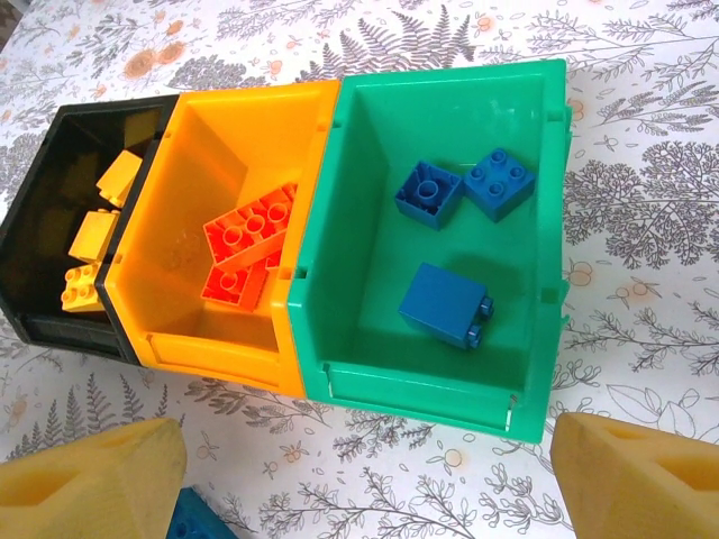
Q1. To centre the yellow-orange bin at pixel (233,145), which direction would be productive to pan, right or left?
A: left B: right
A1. A

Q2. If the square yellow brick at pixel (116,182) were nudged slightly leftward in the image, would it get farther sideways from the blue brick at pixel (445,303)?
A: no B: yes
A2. B

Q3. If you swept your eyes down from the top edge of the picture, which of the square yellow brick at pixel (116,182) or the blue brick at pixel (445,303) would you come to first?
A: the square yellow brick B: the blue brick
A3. A

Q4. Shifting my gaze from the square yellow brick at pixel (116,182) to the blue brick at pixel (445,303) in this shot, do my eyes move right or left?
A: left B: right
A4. B

